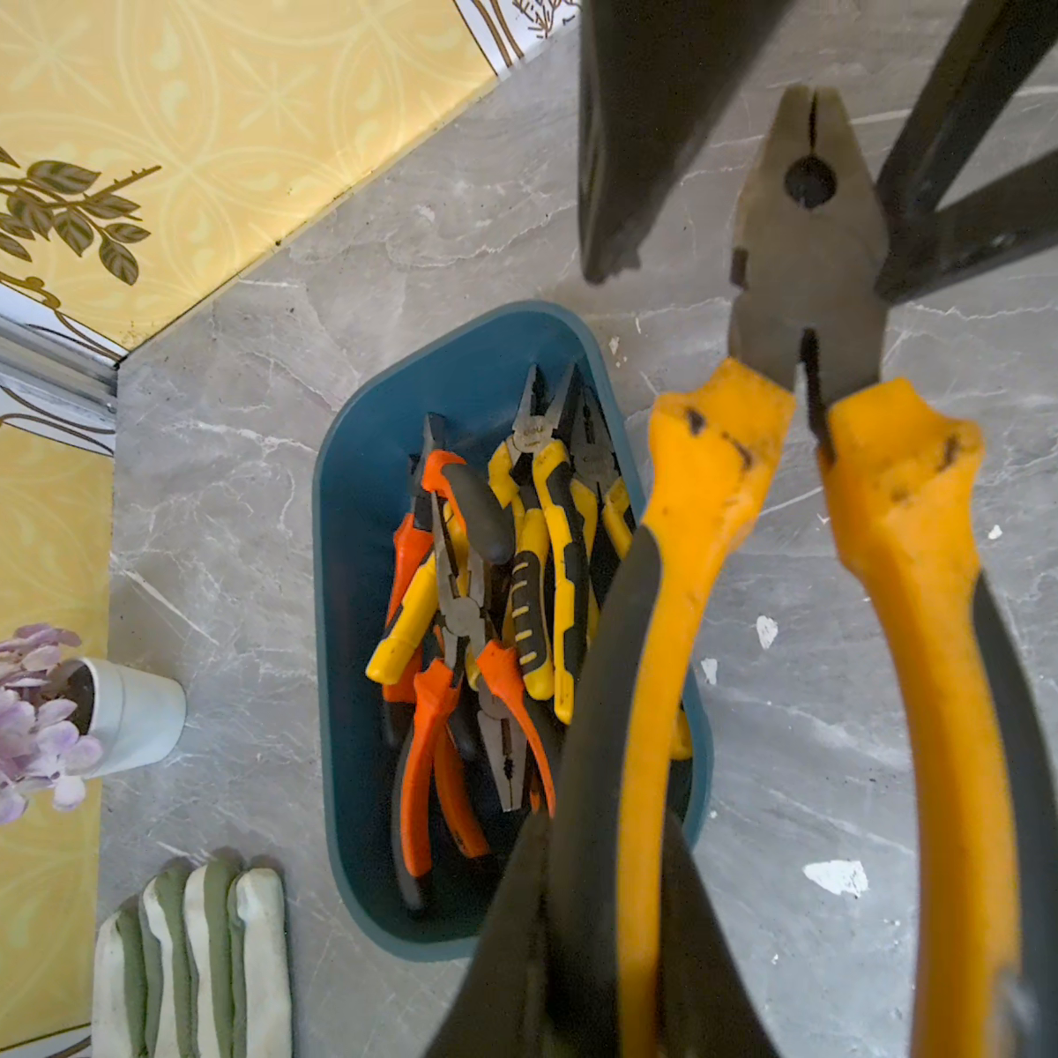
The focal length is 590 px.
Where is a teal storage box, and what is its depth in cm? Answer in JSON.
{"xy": [462, 376], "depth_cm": 31.4}
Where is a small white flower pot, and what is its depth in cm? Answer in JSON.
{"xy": [138, 711], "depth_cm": 36.0}
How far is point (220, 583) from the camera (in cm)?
41.2
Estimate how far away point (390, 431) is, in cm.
32.7
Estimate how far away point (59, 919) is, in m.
0.404
